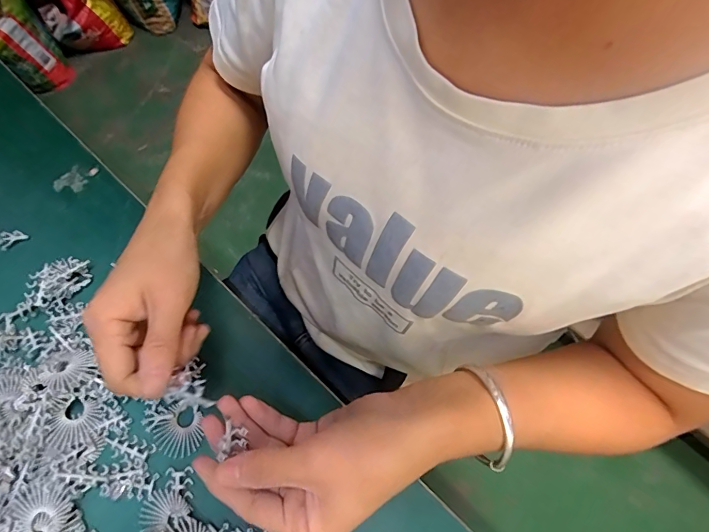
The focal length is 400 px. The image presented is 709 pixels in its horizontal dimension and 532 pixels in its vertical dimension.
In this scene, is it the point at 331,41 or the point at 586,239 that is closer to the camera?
the point at 586,239

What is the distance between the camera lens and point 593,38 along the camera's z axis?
6.27 inches

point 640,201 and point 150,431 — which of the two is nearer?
point 640,201

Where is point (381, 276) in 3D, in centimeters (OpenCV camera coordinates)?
(1.5, 0.7, 25.1)

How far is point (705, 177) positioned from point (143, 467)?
0.377 m

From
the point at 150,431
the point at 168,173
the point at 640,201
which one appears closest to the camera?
the point at 640,201

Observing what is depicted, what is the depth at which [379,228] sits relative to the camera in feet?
0.759

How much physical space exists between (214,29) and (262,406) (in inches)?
11.92

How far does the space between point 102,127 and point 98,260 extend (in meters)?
1.223

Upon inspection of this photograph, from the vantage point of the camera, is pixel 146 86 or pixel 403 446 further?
pixel 146 86

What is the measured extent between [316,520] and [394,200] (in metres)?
0.172

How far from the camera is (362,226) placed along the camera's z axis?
238 mm

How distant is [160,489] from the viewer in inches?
11.65

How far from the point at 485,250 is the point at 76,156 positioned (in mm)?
438

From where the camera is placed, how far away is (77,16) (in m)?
1.391

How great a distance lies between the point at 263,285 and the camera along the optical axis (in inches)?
19.29

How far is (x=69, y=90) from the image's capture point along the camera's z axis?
1406 mm

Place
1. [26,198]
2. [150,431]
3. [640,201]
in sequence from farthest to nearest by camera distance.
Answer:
[26,198] > [150,431] > [640,201]

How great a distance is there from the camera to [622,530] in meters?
1.022

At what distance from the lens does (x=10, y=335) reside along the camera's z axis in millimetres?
324

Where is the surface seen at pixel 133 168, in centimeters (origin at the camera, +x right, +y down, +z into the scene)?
(-73.2, -32.3, 126.5)

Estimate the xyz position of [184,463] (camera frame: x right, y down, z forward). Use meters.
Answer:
(-0.135, 0.156, 0.308)

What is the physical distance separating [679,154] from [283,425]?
0.233 m
